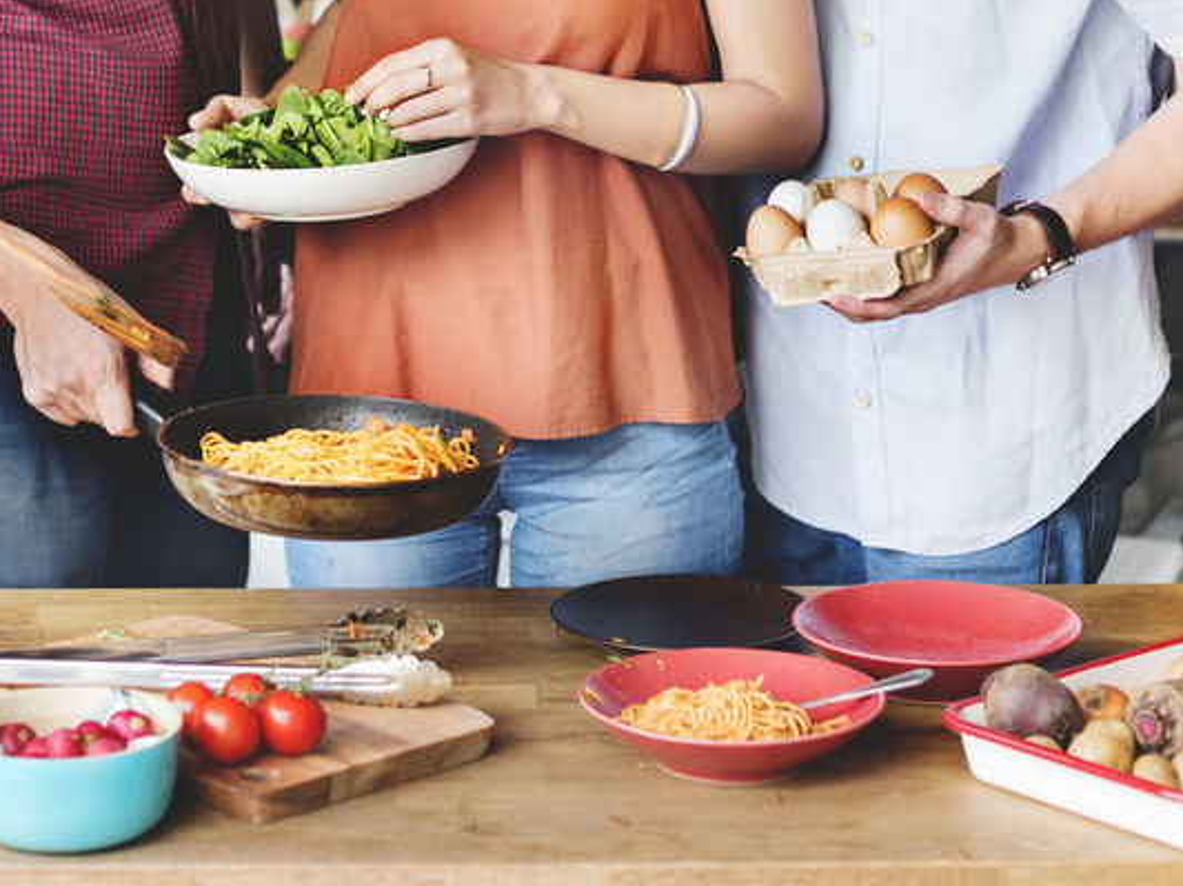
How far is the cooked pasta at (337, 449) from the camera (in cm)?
190.4
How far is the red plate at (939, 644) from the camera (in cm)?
193.0
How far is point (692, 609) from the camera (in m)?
2.029
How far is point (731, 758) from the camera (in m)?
1.737
